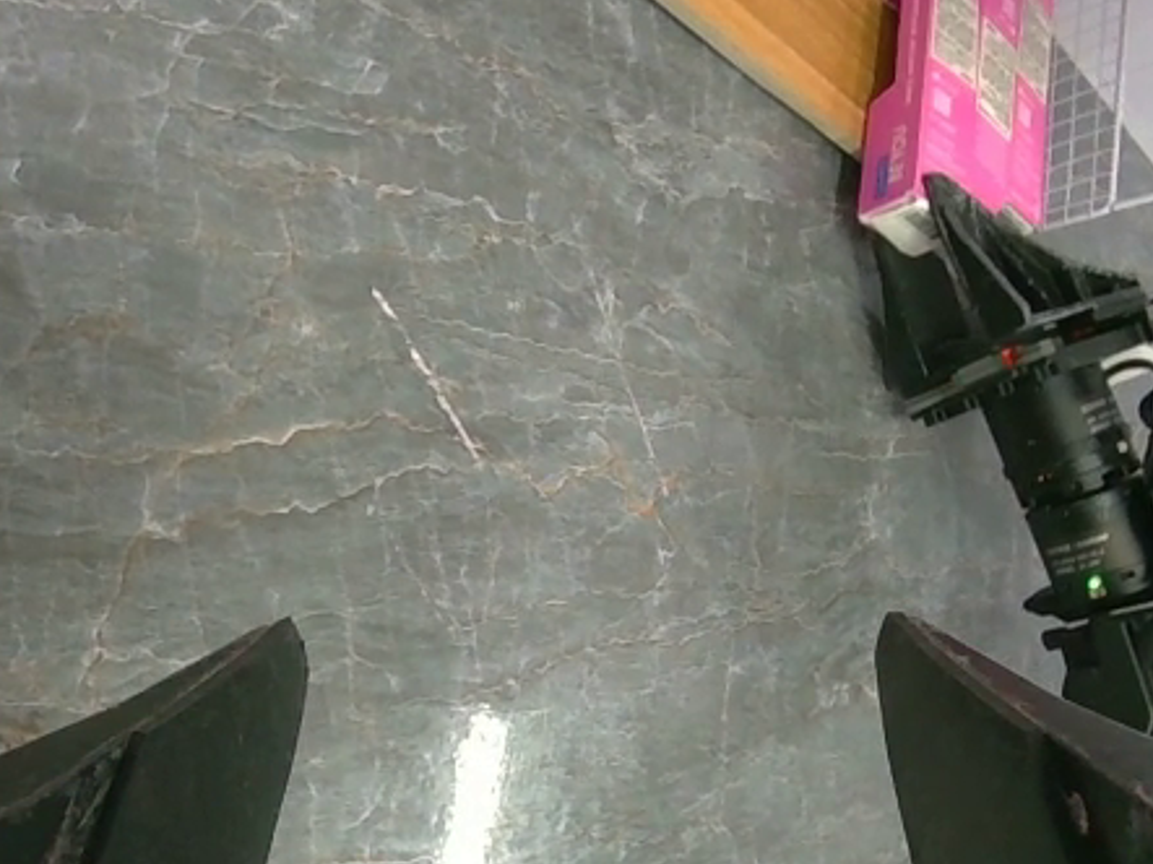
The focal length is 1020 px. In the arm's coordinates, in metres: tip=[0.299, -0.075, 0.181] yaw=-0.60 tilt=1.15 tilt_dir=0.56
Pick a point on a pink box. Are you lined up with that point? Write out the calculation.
Pink box: at (925, 118)
Where the gripper would land if lowered vertically: (179, 641)
Offset right in the image ≈ 0.300 m
Offset up in the image ≈ 0.231 m
Image right, in the arm's axes = (cos(yaw), sin(yaw)) = (cos(-0.60), sin(-0.60)) = (0.825, -0.565)
Image up, in the arm's axes = (-sin(yaw), cos(yaw)) = (0.565, 0.825)
Move = offset right × image right + offset up × image up = 0.300 × (0.825, -0.565) + 0.231 × (0.565, 0.825) = (0.378, 0.021) m
Target = tip + move = (0.299, -0.075) + (0.378, 0.021) = (0.677, -0.054) m
Length of the move = √(0.378² + 0.021²) = 0.379 m
Lined up (within 0.02 m)? 0.379 ≥ 0.02, so no
